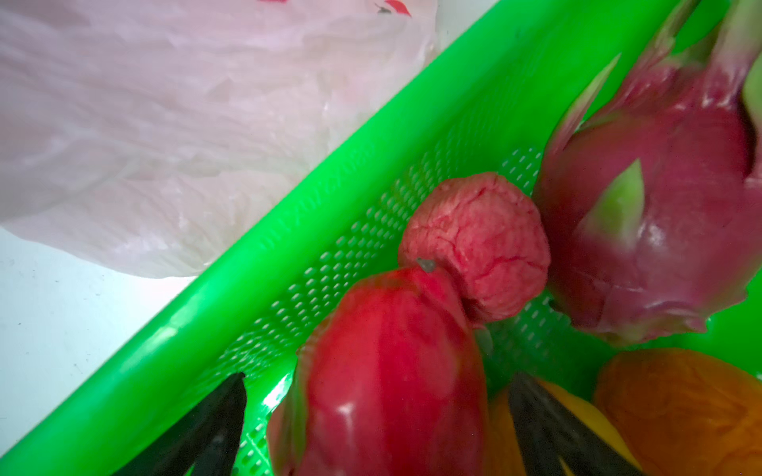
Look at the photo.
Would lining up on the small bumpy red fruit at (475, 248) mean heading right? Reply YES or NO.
YES.
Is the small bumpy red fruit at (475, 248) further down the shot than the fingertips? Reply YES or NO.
NO.
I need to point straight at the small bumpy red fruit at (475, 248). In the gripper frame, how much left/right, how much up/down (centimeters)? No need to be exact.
Right by 4 centimeters, up by 3 centimeters.
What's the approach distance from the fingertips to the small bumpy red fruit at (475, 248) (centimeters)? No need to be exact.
3 centimeters.
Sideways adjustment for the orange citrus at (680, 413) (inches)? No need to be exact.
Right by 5 inches.
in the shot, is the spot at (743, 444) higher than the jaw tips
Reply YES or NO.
NO.
